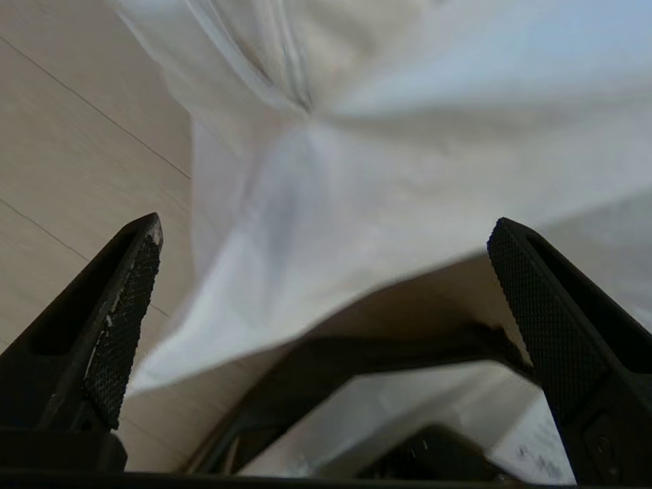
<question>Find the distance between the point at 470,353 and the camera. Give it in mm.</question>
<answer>Seen from the camera, the point at 470,353 lies at a depth of 480 mm.</answer>
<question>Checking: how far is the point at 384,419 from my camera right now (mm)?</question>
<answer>Looking through the camera, the point at 384,419 is about 473 mm away.</answer>
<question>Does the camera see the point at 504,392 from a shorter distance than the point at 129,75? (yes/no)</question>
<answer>Yes</answer>
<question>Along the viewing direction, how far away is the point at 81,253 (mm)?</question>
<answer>The point at 81,253 lies at roughly 686 mm from the camera.</answer>
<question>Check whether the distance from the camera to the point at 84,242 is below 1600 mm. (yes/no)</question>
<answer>Yes</answer>
